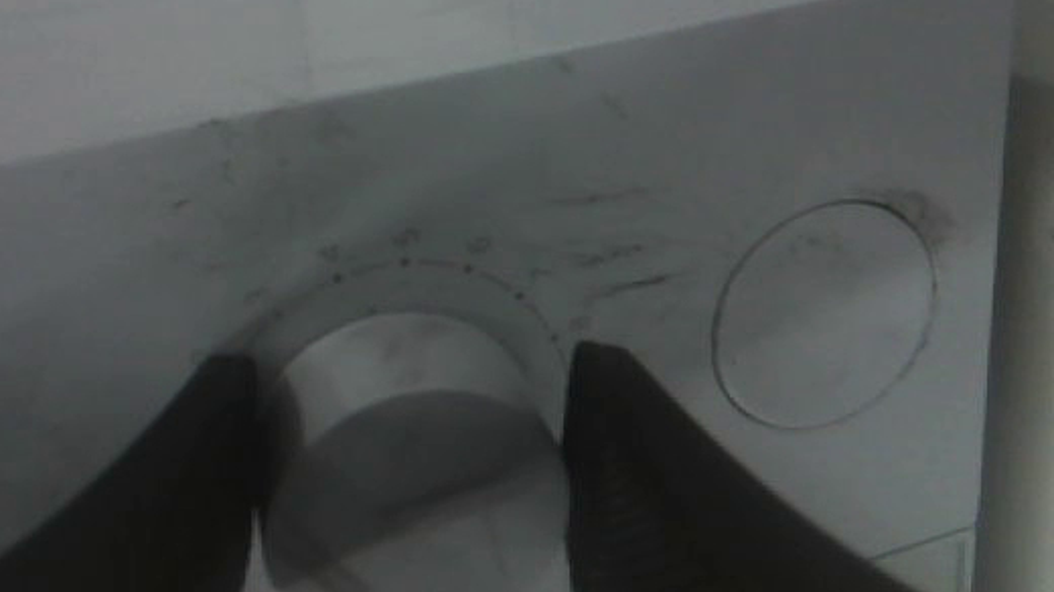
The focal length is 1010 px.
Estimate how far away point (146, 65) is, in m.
0.142
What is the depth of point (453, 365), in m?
0.115
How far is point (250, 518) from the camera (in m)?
0.111
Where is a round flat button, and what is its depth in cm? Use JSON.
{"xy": [821, 313], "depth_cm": 14.4}
